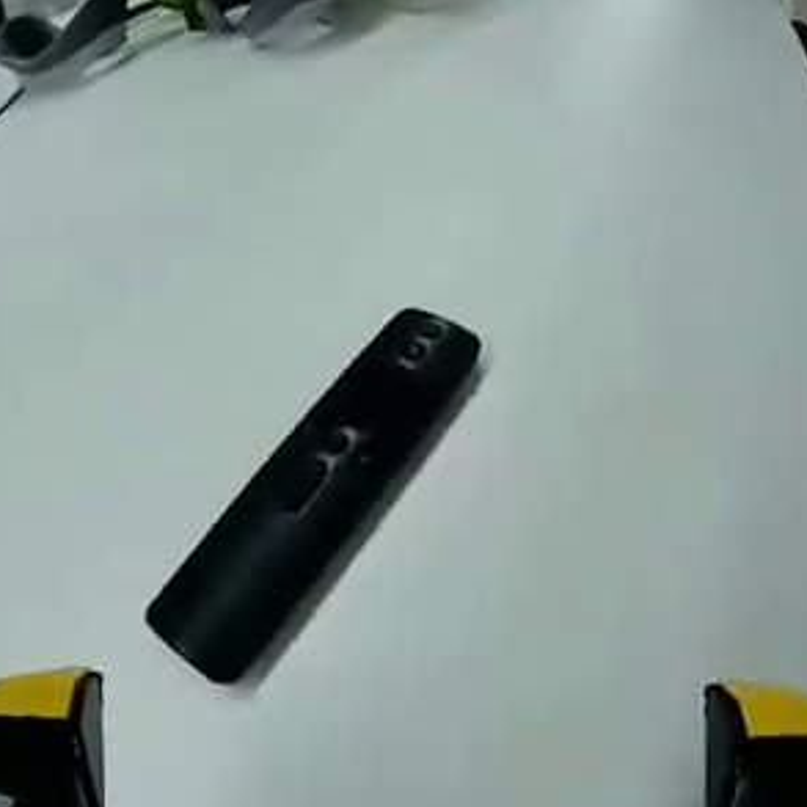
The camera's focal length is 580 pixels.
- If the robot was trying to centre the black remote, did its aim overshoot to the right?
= yes
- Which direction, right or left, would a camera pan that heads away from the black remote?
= right
